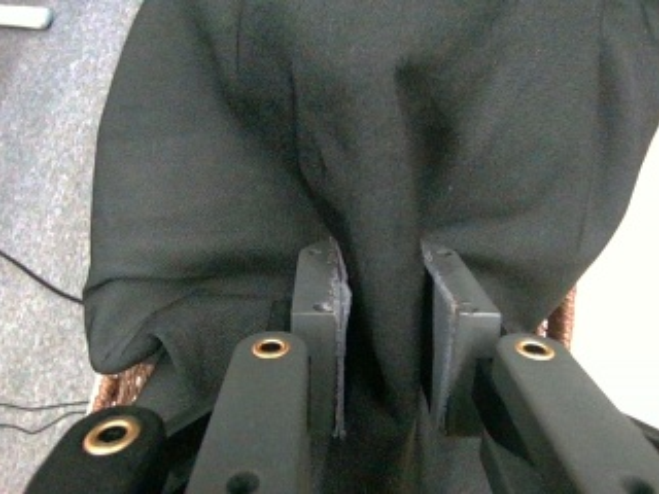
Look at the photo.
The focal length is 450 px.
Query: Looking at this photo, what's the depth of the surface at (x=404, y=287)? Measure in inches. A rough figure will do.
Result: 4 in
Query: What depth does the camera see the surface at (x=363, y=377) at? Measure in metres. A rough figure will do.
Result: 0.10 m
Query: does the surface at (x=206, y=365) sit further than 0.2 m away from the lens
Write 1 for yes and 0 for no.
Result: 0
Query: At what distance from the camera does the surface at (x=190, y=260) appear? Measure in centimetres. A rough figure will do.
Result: 10 cm
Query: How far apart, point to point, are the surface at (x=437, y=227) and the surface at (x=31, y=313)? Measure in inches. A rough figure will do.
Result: 54 in
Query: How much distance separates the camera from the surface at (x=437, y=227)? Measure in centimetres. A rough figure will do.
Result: 11 cm
